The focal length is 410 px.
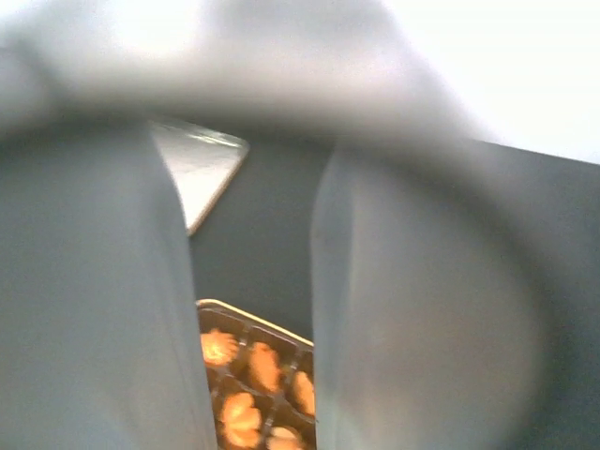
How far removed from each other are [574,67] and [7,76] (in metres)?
0.81

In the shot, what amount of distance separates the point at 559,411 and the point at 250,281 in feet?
0.91

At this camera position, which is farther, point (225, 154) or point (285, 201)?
point (225, 154)

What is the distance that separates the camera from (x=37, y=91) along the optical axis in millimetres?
591

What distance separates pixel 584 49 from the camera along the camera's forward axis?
512 millimetres

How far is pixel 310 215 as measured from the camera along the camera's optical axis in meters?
0.47

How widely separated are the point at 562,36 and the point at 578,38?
0.02 meters

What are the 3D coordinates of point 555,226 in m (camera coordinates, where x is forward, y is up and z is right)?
(0.501, -0.002, 0.297)

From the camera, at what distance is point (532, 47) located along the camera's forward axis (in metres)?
0.52

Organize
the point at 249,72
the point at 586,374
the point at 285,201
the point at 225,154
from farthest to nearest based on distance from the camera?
the point at 249,72
the point at 225,154
the point at 285,201
the point at 586,374

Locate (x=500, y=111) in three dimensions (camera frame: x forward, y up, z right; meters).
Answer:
(0.587, 0.158, 0.275)

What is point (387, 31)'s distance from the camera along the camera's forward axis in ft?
1.78

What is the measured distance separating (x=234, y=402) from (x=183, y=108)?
1.468 ft

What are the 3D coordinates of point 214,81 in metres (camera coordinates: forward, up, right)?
(0.637, 0.230, -0.137)

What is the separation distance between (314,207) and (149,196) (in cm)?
19.4

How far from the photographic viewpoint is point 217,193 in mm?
468

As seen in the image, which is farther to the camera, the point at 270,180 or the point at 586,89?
the point at 586,89

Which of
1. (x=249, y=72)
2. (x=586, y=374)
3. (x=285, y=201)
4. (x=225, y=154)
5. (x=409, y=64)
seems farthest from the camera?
(x=249, y=72)

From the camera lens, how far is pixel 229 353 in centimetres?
30.0

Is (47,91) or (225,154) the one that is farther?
(47,91)

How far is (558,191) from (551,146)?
0.312ft

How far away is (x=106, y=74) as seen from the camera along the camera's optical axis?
612 mm

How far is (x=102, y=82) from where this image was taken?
612 millimetres
